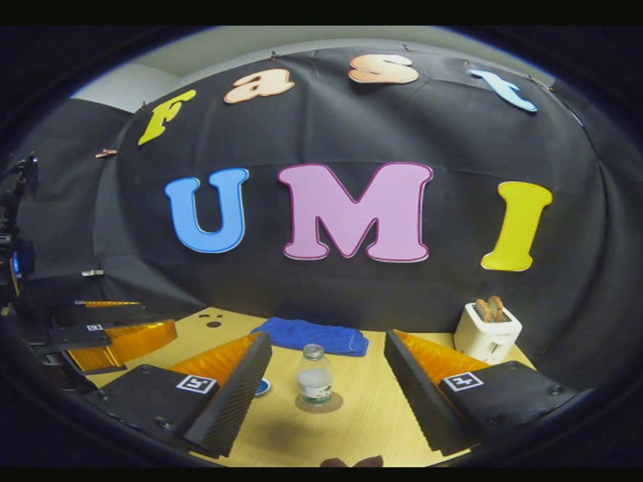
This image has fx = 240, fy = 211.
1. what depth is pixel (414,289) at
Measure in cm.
around 63.8 centimeters
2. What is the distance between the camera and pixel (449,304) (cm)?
around 62.0 centimeters
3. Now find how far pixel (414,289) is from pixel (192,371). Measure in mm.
around 653 millimeters
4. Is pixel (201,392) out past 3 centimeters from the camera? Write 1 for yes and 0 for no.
1
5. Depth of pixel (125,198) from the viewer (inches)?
around 26.7 inches
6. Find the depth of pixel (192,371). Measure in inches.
around 3.2 inches
